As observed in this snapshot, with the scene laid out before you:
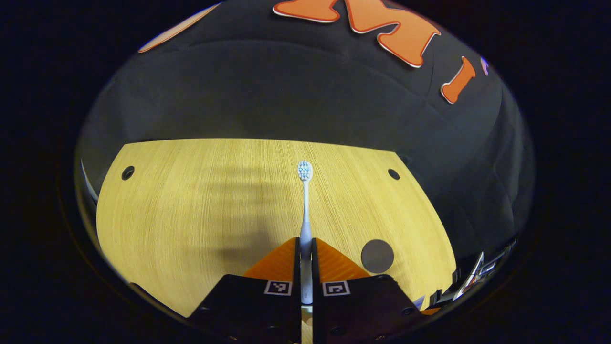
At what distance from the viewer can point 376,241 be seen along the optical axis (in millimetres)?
298

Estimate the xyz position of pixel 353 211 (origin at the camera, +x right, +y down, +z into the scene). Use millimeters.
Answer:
(117, 99, 343)

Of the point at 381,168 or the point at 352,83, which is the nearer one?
the point at 352,83

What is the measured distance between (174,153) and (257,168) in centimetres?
24.8

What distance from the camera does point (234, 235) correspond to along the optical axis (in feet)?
0.767

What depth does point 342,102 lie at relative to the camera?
1.140 ft

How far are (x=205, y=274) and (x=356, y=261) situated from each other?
0.290 meters

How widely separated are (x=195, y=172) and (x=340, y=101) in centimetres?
40.4

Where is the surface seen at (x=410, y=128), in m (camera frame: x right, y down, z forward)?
(0.393, -0.194, 0.443)

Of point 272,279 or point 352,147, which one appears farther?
point 352,147

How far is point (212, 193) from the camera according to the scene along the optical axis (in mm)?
274

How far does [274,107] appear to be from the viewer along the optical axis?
1.067ft

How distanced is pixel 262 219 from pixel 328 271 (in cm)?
21.5

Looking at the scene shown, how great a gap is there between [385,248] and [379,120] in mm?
422

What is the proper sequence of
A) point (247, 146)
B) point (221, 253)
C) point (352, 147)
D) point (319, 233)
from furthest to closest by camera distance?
point (352, 147)
point (247, 146)
point (319, 233)
point (221, 253)

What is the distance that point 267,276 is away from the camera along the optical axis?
74mm

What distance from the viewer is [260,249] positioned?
9.15 inches

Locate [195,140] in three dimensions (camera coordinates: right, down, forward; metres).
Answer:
(-0.313, -0.111, 0.347)

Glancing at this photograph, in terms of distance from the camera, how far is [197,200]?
9.88 inches

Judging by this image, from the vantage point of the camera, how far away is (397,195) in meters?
0.435

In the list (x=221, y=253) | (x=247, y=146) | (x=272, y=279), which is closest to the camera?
(x=272, y=279)

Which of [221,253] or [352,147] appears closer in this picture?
[221,253]

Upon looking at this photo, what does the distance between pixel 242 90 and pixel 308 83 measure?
14.5cm
